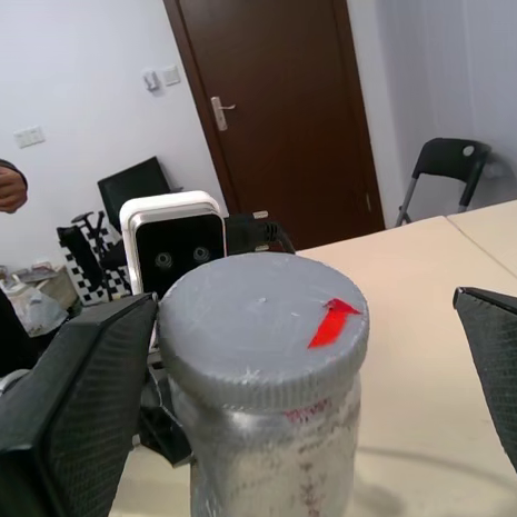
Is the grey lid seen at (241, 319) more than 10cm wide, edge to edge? No.
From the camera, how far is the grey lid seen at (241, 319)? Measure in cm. Around 9.3cm.
